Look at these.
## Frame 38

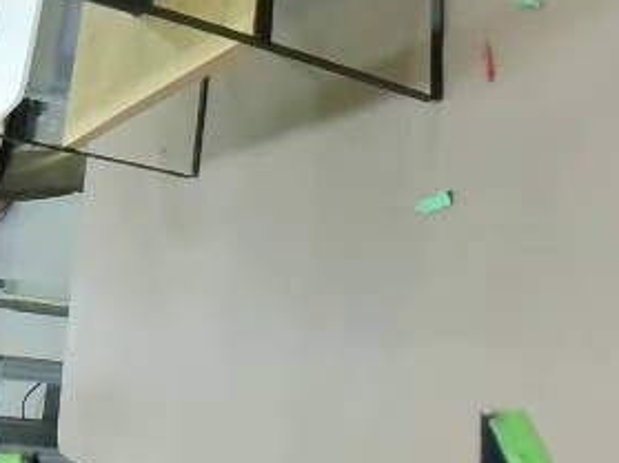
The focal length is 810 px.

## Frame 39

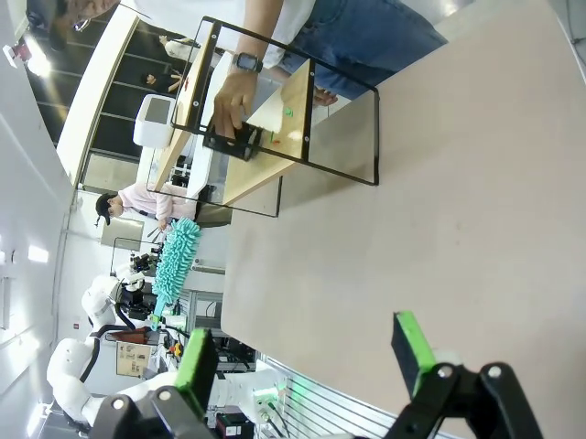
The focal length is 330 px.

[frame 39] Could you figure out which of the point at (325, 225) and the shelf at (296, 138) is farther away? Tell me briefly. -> Looks like the point at (325, 225).
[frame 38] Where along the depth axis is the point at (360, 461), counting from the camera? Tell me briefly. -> Depth: 59.9cm.
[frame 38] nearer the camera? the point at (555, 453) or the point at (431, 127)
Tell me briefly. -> Should be the point at (555, 453).
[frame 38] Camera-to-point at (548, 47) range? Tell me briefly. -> Maybe 48.7cm.
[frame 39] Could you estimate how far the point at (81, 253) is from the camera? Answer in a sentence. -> The point at (81, 253) sits about 422.8cm away.
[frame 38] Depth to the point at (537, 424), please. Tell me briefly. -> 45.4cm, roughly.
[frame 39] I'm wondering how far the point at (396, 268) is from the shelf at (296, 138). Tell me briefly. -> roughly 25.1cm
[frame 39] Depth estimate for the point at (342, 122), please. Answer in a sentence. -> It's about 67.7cm away.
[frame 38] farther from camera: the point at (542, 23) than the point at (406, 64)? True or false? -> false
